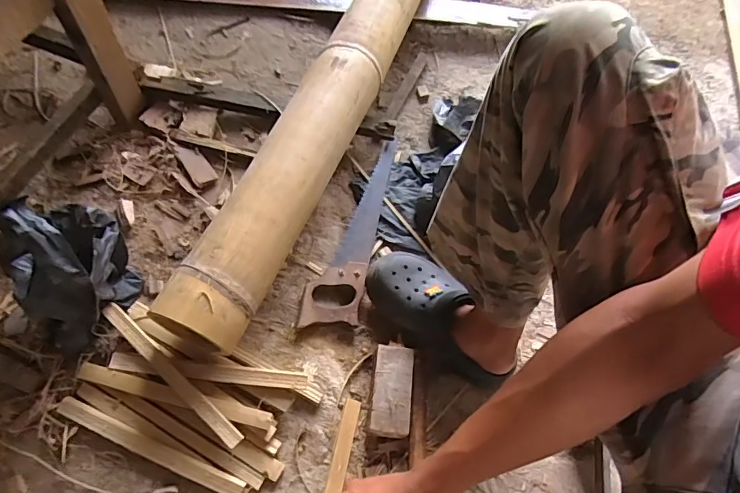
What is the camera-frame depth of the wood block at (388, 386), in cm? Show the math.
Opposite edges: (398, 345), (388, 438)
Physical size parallel to the image plane ≈ 14.2 cm
Size in the image = √((398 − 388)² + (438 − 345)²) = 94 px
Focal length ≈ 460 px
Distance = focal length × physical size ÷ size in the image = 460 × 14.2 ÷ 94 = 69.5 cm
